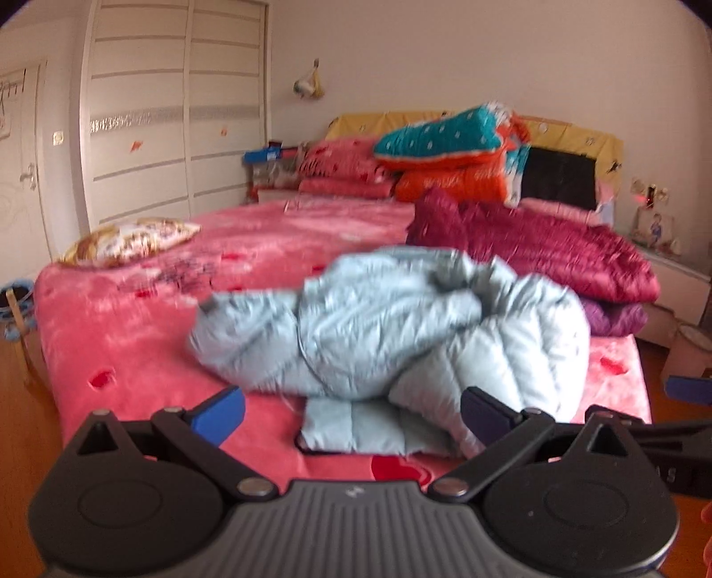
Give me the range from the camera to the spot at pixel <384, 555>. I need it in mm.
43
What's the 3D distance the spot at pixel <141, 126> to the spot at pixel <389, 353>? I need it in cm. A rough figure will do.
231
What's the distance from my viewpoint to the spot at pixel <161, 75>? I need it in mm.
1546
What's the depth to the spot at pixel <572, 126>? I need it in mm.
1244
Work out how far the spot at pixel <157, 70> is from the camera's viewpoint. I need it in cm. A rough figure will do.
150
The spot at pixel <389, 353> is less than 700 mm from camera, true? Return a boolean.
true
